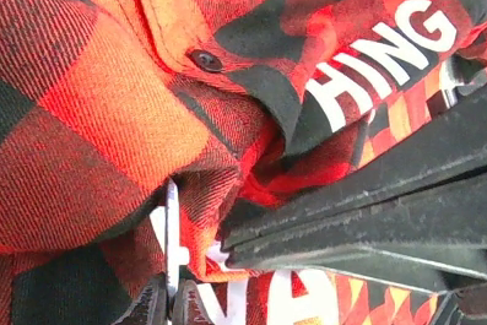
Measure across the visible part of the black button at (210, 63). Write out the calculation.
True span ≈ 1.3 cm
Endpoints: (189, 53), (222, 69)
Span in pixels = sqrt((222 - 189)^2 + (69 - 53)^2) = 37 px
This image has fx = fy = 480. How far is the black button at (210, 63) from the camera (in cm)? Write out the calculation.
Distance = focal length * true span / span in pixels = 480 * 1.3 / 37 = 16.9 cm
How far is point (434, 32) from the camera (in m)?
0.260
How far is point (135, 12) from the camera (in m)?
0.156
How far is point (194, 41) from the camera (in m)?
0.181
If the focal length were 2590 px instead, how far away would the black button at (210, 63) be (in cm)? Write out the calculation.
Distance = focal length * true span / span in pixels = 2590 * 1.3 / 37 = 91.0 cm
